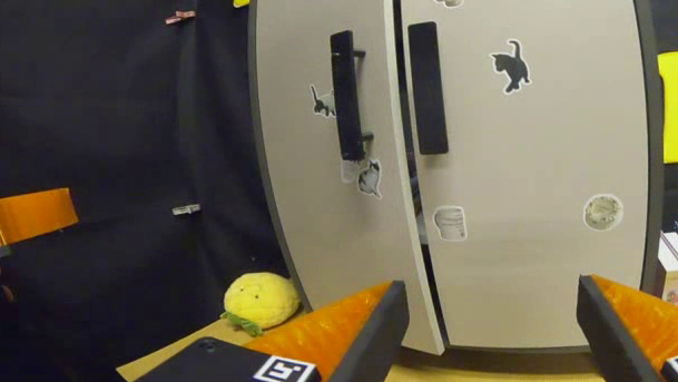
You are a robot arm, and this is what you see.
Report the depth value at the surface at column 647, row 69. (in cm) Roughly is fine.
22 cm from the camera.
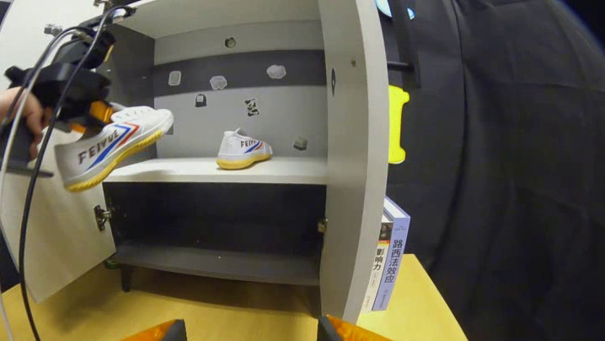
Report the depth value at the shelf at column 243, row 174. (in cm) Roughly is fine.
43 cm from the camera.
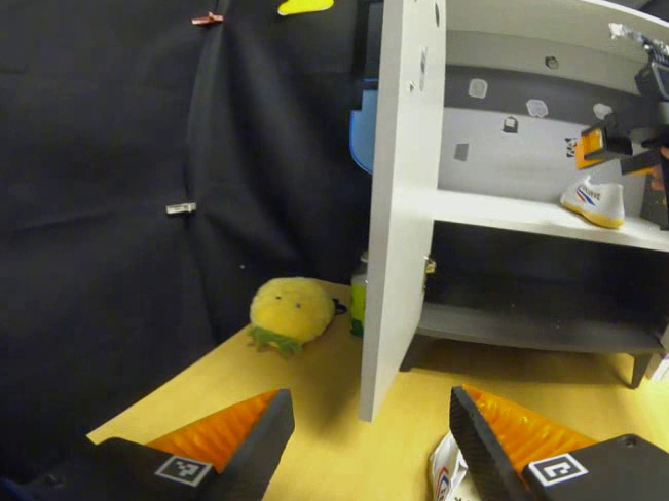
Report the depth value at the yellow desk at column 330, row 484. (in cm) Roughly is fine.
30 cm from the camera.
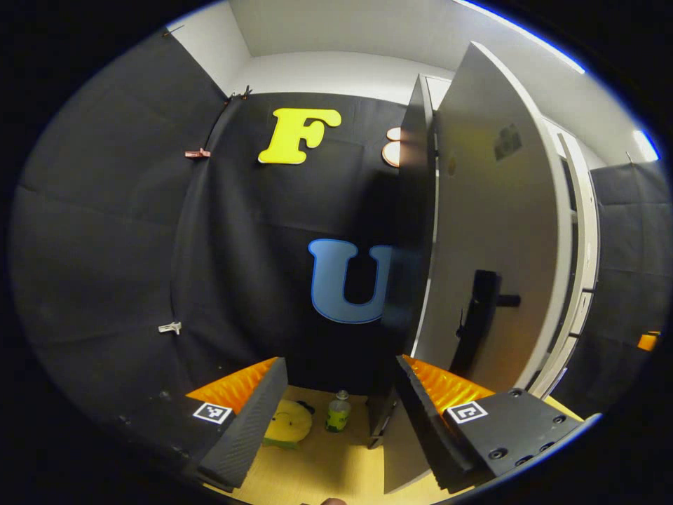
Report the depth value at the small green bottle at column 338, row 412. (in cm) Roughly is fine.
46 cm from the camera.
